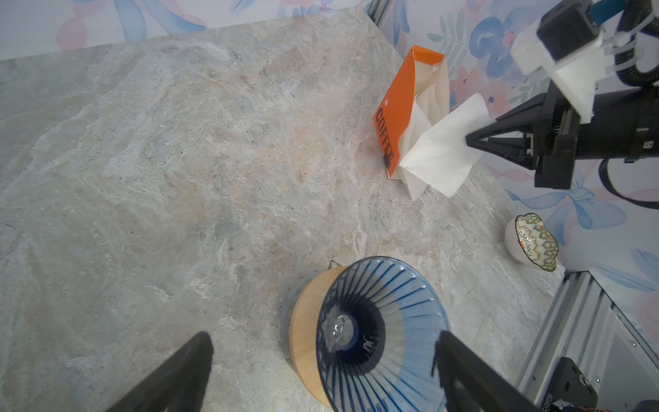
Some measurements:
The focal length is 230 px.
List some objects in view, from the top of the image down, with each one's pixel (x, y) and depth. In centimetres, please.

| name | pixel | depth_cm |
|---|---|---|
| orange coffee filter box | [417, 98] | 34.4 |
| small patterned bowl | [527, 239] | 44.4 |
| blue ribbed coffee dripper | [381, 322] | 19.7 |

